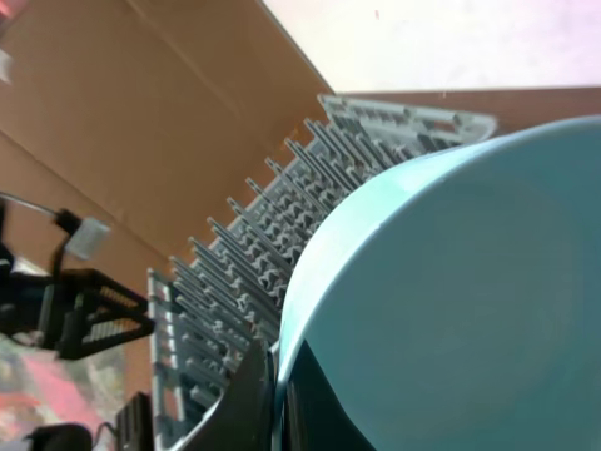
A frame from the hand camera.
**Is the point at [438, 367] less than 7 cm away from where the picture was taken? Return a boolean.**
False

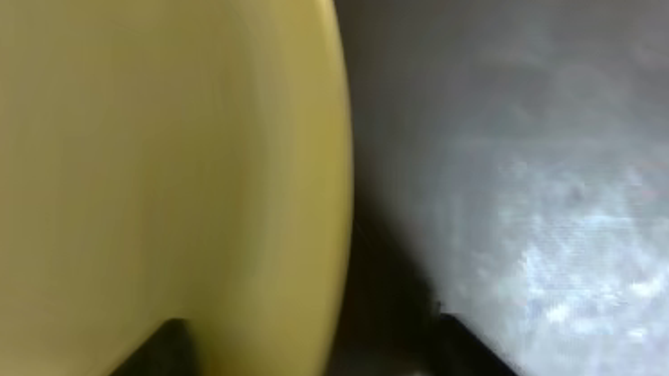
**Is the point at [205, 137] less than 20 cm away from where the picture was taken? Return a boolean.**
True

